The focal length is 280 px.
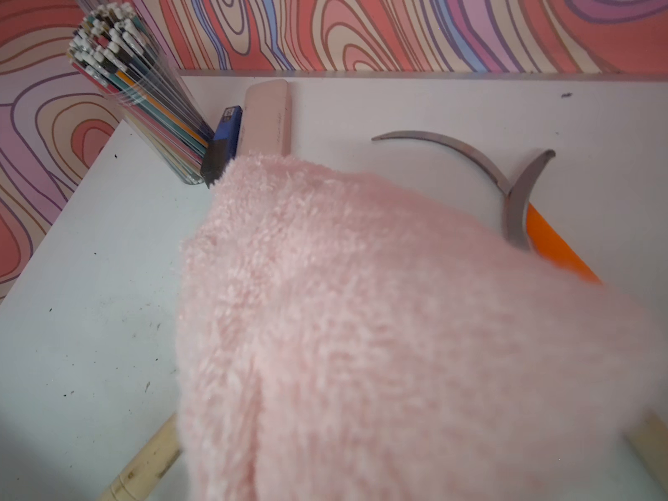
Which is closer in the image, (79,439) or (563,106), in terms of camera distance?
(79,439)

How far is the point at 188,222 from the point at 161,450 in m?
0.273

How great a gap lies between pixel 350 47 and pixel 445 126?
19.3cm

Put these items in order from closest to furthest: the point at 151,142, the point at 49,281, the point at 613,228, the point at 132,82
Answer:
the point at 132,82
the point at 613,228
the point at 151,142
the point at 49,281

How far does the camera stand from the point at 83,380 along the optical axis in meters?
0.305

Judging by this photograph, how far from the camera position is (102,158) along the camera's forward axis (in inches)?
18.16

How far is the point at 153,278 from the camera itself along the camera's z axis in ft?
1.137

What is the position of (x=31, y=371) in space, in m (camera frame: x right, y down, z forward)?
(-0.402, 0.151, 0.318)

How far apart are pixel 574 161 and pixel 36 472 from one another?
2.180 feet

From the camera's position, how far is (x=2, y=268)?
0.411 meters

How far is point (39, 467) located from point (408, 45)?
26.59 inches

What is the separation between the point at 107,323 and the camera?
33.1 centimetres

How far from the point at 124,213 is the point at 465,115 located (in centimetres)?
50.2

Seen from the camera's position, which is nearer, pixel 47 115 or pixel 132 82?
pixel 132 82

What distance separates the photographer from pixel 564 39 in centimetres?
36.9

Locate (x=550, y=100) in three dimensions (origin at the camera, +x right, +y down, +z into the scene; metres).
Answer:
(0.245, -0.161, 0.362)

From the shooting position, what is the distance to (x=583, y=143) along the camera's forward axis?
0.334 metres

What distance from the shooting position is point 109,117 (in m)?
0.530

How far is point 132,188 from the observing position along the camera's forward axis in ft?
1.372

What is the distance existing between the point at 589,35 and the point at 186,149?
49.2cm

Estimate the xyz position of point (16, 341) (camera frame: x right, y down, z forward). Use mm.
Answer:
(-455, 123, 340)

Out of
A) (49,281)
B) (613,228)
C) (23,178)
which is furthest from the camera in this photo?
(23,178)
